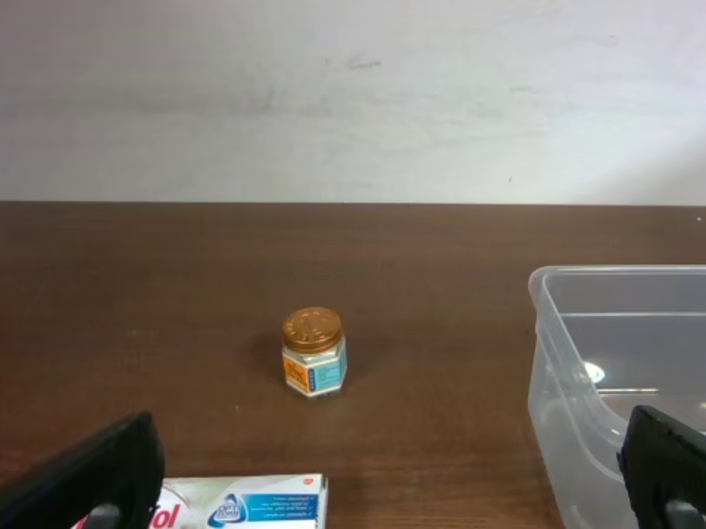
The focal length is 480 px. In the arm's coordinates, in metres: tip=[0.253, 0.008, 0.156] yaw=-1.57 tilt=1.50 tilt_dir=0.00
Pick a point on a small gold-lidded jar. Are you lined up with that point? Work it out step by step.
Small gold-lidded jar: at (312, 329)
Going straight down, the gripper lands: below the picture
Offset right in the picture ≈ -0.056 m
Offset up in the picture ≈ 0.194 m
Picture right, in the arm's axes = (cos(yaw), sin(yaw)) = (cos(-1.57), sin(-1.57)) = (0.001, -1.000)
Picture up, in the arm's axes = (-sin(yaw), cos(yaw)) = (1.000, 0.001)
Move = offset right × picture right + offset up × picture up = -0.056 × (0.001, -1.000) + 0.194 × (1.000, 0.001) = (0.194, 0.056) m
Goal = tip + move = (0.253, 0.008) + (0.194, 0.056) = (0.447, 0.064) m
Distance to move = √(0.194² + 0.056²) = 0.202 m
Lined up (within 0.02 m)? 0.202 ≥ 0.02, so no
